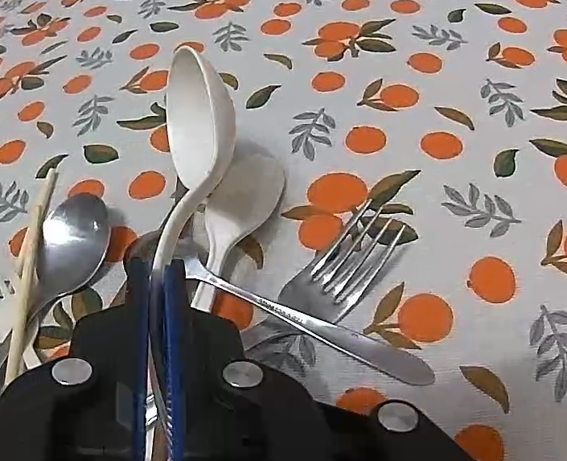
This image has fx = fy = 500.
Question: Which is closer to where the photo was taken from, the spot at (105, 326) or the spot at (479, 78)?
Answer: The spot at (105, 326)

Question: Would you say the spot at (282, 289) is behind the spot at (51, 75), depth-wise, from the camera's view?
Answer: Nope

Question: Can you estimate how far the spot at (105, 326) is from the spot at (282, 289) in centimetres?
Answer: 11.5 cm

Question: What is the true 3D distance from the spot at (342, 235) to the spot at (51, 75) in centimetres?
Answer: 25.3 cm

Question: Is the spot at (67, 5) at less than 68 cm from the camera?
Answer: Yep

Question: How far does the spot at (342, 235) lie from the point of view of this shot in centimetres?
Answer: 21.5 cm

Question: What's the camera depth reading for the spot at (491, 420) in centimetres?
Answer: 15.9 cm

